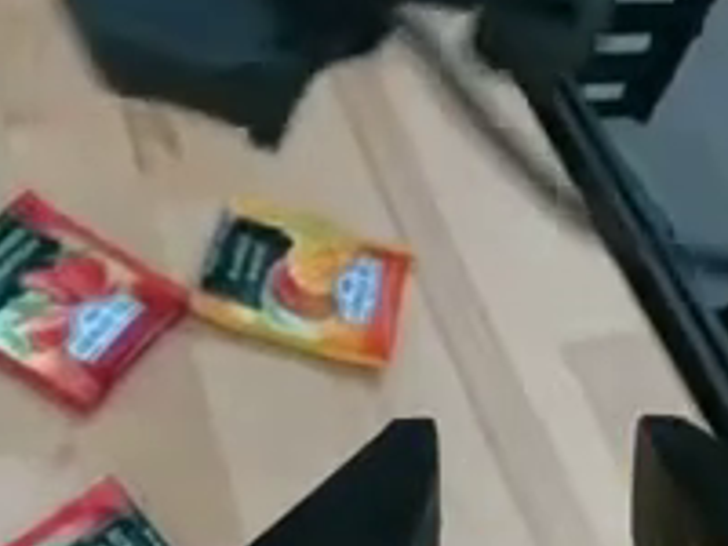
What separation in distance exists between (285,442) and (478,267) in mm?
120

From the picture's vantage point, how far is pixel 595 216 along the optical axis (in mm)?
515

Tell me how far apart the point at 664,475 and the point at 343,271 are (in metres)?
0.358

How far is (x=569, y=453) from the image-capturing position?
1.415 feet

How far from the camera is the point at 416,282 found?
46.5cm

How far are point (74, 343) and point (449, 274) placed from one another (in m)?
0.150

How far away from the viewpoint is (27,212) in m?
0.435

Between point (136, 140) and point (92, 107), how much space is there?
0.024m

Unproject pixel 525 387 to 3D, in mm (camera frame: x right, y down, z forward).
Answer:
(61, 43, 446)

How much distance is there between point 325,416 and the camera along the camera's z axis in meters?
0.415

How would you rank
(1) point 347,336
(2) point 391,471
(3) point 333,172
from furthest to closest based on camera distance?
(3) point 333,172 → (1) point 347,336 → (2) point 391,471

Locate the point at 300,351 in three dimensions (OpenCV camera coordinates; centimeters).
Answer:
(-2.3, 2.8, 42.9)

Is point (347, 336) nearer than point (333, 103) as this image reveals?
Yes

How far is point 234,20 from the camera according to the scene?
0.251 metres

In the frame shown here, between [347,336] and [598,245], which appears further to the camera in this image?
[598,245]

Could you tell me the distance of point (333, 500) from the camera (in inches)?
3.40

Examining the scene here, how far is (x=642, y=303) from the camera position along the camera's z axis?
1.613 ft

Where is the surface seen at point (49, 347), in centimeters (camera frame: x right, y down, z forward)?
(-10.6, 2.5, 40.0)

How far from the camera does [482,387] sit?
0.441 meters

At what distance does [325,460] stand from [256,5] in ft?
0.639

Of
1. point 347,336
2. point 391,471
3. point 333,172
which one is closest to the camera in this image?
point 391,471

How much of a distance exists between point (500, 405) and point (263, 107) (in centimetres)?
20.4
